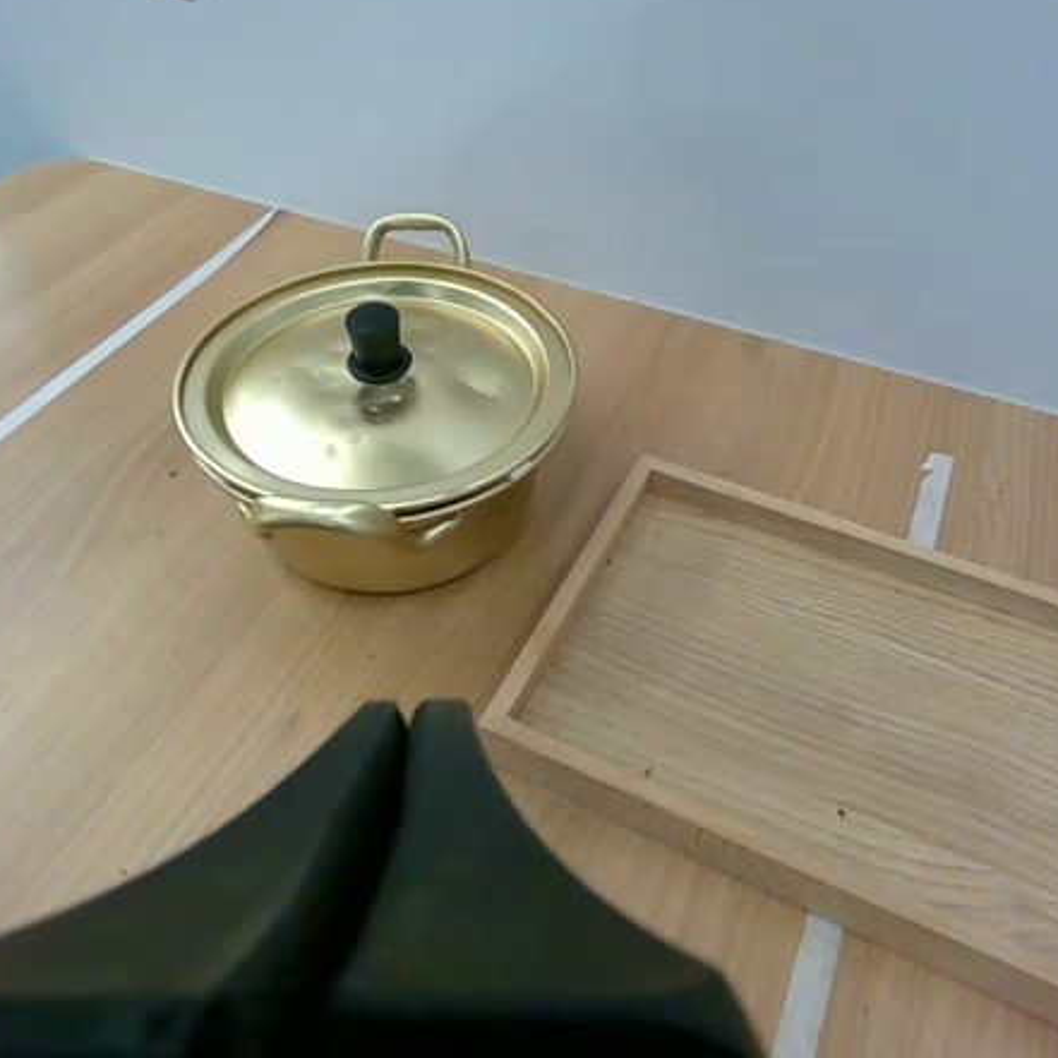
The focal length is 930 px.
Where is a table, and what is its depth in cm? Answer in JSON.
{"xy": [32, 605], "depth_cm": 40.4}
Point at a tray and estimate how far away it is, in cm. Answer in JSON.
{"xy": [896, 720], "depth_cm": 35.2}
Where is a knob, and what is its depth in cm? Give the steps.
Position in the image: (380, 341)
Edge pixels: (373, 300), (382, 381)
Size in the image = sqrt((382 - 373)^2 + (381 - 300)^2) = 81 px
True size: about 3.3 cm
Distance from the camera = focal length * true size / size in the image = 930 * 3.3 / 81 = 37.9 cm
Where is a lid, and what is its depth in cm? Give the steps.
Position in the image: (430, 401)
Edge pixels: (178, 385), (572, 385)
Size in the image = 572 - 178 = 394 px
True size: about 16.7 cm
Distance from the camera = focal length * true size / size in the image = 930 * 16.7 / 394 = 39.4 cm
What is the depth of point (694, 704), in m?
0.358
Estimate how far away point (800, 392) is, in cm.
50.2
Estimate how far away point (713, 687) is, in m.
0.363
